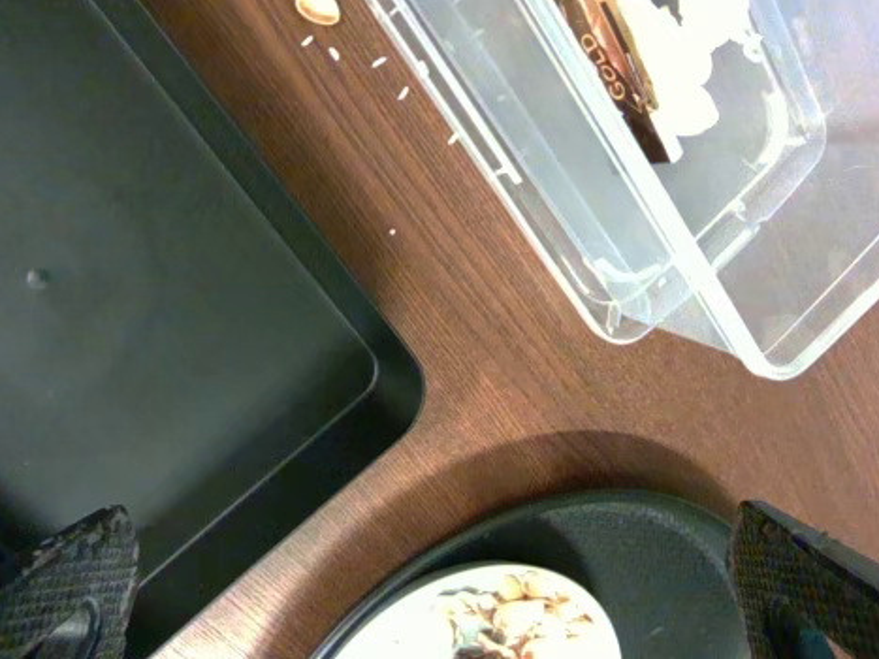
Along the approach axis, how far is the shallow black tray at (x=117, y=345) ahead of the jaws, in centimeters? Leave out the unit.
14.8
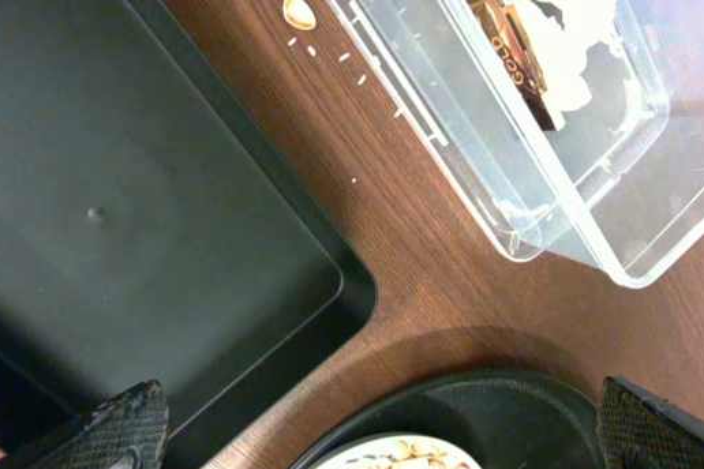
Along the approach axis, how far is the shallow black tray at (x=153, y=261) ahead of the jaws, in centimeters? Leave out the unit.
14.8
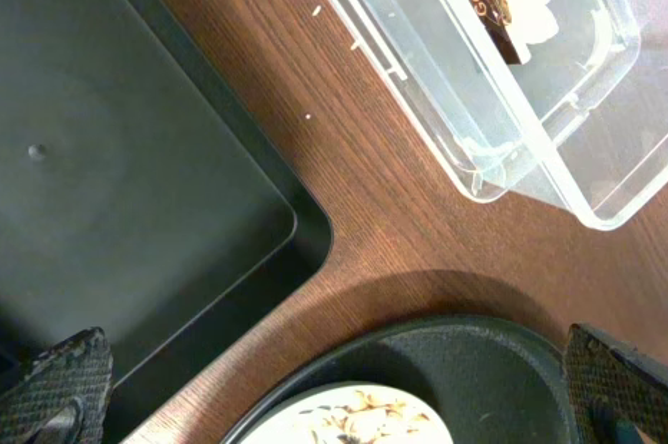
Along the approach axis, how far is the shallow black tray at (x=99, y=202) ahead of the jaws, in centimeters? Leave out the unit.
14.8
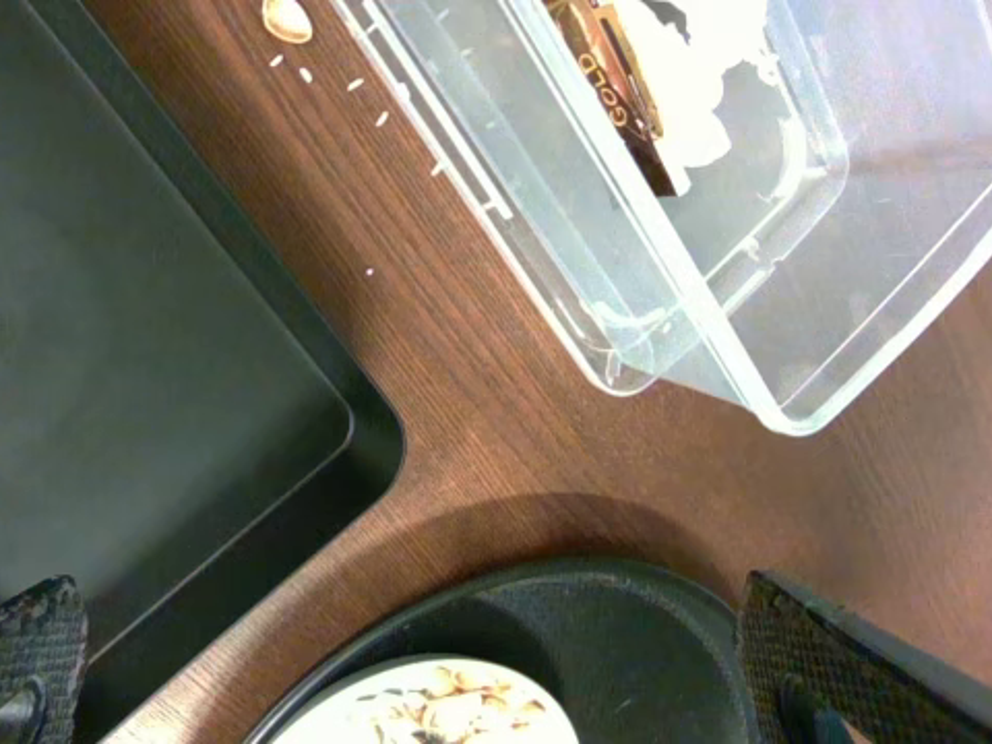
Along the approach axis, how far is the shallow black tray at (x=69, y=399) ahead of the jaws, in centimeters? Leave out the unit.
14.7
